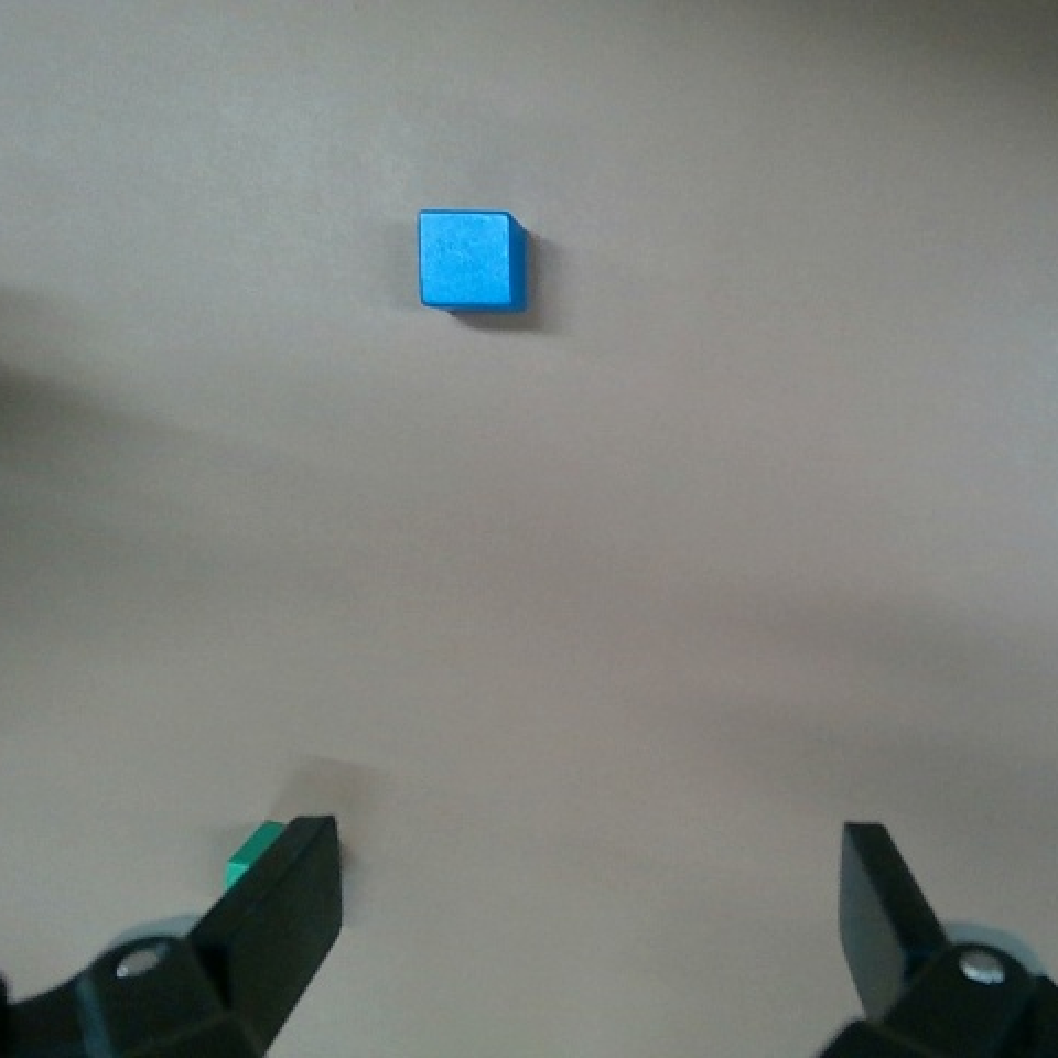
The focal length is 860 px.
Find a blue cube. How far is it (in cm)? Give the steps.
Position in the image: (470, 247)
Opposite edges: (419, 261), (525, 261)
Size in pixels = 525 − 419 = 106 px
True size ≈ 5.6 cm
Distance = focal length × true size / size in pixels = 860 × 5.6 / 106 = 45.4 cm
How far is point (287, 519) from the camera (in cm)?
52.7
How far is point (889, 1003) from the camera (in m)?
0.12
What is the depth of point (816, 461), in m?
0.52
